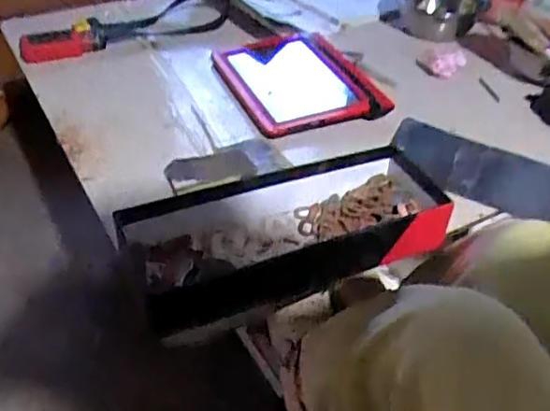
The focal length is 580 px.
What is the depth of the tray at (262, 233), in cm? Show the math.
Opposite edges: (144, 277), (452, 201)
Physical span: about 34.0 cm
Span in the image = sqrt((452 - 144)^2 + (277 - 201)^2) = 317 px
Depth = focal length * physical span / span in the image = 580 * 34.0 / 317 = 62.2 cm
